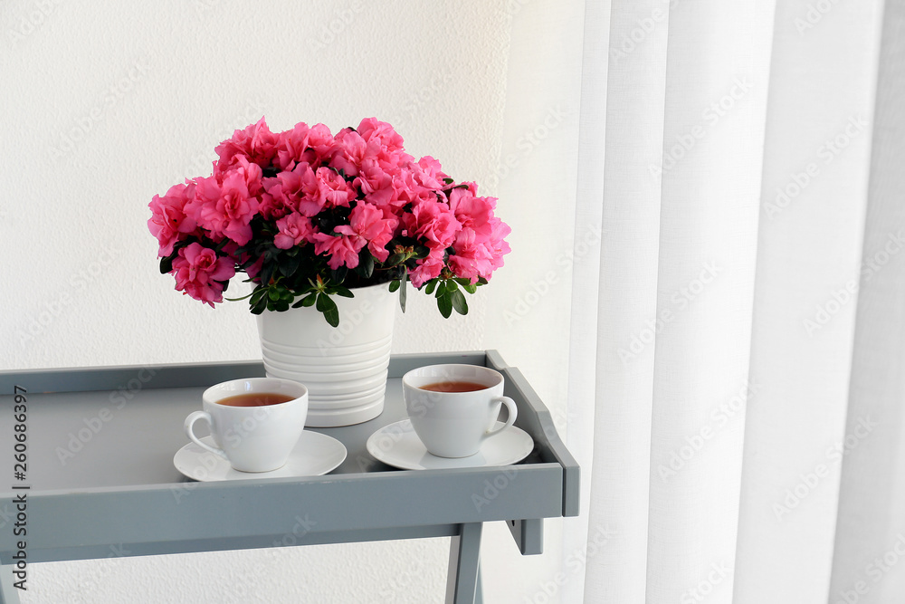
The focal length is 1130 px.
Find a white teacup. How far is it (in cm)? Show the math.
Location: (252, 422)
Opposite edges: (185, 430), (307, 415)
Size in pixels = √((307 − 185)² + (430 − 415)²) = 123 px
Actual size ≈ 10.5 cm
Depth = focal length × actual size ÷ size in pixels = 1130 × 10.5 ÷ 123 = 96.5 cm
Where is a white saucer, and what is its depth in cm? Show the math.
Location: (298, 464)
Opposite edges: (176, 466), (345, 454)
Size in pixels = √((345 − 176)² + (466 − 454)²) = 169 px
Actual size ≈ 15.1 cm
Depth = focal length × actual size ÷ size in pixels = 1130 × 15.1 ÷ 169 = 101.0 cm
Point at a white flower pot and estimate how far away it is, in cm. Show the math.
Location: (335, 354)
Opposite edges: (270, 376), (395, 316)
Size in pixels = √((395 − 270)² + (376 − 316)²) = 139 px
Actual size ≈ 13.4 cm
Depth = focal length × actual size ÷ size in pixels = 1130 × 13.4 ÷ 139 = 108.9 cm
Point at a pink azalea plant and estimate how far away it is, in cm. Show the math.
Location: (327, 221)
Opposite edges: (150, 218), (509, 229)
Size in pixels = √((509 − 150)² + (229 − 218)²) = 359 px
Actual size ≈ 33.1 cm
Depth = focal length × actual size ÷ size in pixels = 1130 × 33.1 ÷ 359 = 104.2 cm
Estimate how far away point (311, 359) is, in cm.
109.1
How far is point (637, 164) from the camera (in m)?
1.159
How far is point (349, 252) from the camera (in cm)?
102.1
